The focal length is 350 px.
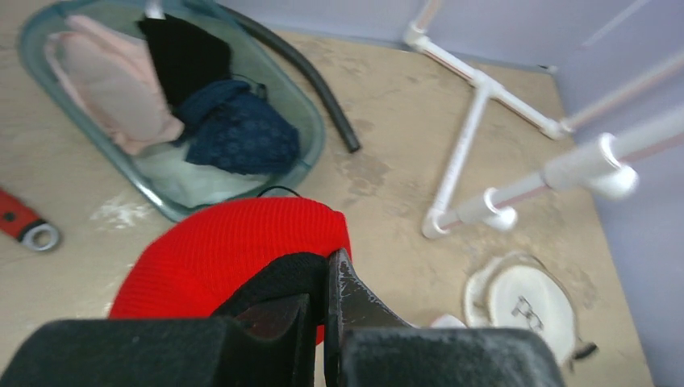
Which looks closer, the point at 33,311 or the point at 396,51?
the point at 33,311

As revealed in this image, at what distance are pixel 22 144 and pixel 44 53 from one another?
0.127m

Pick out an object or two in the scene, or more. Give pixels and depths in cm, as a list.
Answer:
- red bra (234, 242): 12.7 cm

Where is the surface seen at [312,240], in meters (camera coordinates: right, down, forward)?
(-0.013, 0.017, 0.135)

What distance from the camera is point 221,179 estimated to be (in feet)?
1.554

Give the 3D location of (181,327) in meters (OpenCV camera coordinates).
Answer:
(-0.016, 0.013, 0.033)

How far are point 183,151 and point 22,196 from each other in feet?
0.640

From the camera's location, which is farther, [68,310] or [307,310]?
[68,310]

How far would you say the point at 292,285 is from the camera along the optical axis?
10.0cm

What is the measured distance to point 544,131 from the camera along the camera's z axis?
0.752 metres

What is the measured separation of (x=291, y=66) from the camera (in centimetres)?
60.7

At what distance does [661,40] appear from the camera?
663mm

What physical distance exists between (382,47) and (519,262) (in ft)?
1.571

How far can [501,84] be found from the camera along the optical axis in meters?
0.775

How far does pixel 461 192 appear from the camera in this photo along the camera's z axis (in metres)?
0.638

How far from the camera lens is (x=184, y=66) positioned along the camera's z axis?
45.8cm

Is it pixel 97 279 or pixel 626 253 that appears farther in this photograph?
pixel 626 253

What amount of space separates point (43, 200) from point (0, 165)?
67mm
